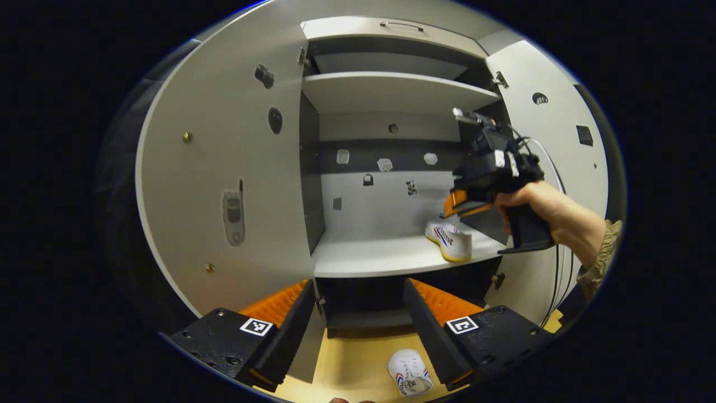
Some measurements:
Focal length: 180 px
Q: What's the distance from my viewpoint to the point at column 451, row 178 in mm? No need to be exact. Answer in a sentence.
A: The point at column 451, row 178 sits about 589 mm away.
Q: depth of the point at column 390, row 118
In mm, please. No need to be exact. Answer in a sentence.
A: I'd say 540 mm.
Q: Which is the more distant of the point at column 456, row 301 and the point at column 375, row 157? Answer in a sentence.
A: The point at column 375, row 157 is deeper.
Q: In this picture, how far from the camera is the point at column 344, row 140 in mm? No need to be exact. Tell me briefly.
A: 558 mm.
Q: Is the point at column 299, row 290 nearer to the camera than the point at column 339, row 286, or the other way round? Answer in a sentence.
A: The point at column 299, row 290 sits closer.
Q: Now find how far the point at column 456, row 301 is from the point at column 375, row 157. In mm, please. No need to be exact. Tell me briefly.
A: 544 mm
